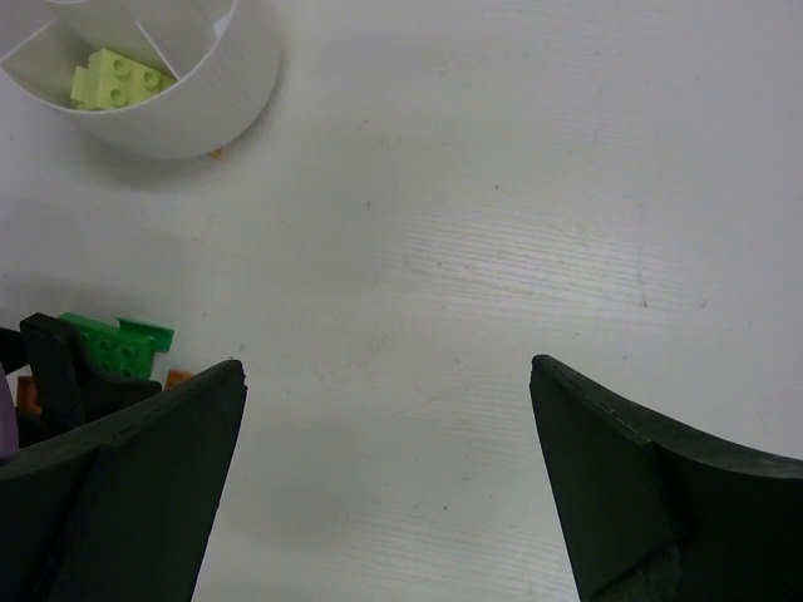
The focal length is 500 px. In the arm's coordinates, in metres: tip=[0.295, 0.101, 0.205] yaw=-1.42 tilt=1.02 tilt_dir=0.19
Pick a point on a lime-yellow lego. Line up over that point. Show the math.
Lime-yellow lego: pixel (116, 82)
Going straight down, the gripper lands at: (416, 373)
Gap right in the picture ~ -0.155 m
Gap up in the picture ~ 0.157 m
Picture right, in the arm's axes = (cos(yaw), sin(yaw)) = (cos(-1.42), sin(-1.42)) = (0.150, -0.989)
Picture up, in the arm's axes = (-sin(yaw), cos(yaw)) = (0.989, 0.150)
Move = gap right * picture right + gap up * picture up = -0.155 * (0.150, -0.989) + 0.157 * (0.989, 0.150) = (0.132, 0.177) m
Target = tip + move = (0.295, 0.101) + (0.132, 0.177) = (0.427, 0.278) m
Distance to move = sqrt(0.132**2 + 0.177**2) = 0.221 m
Already lined up (within 0.02 m)? 0.221 >= 0.02, so no
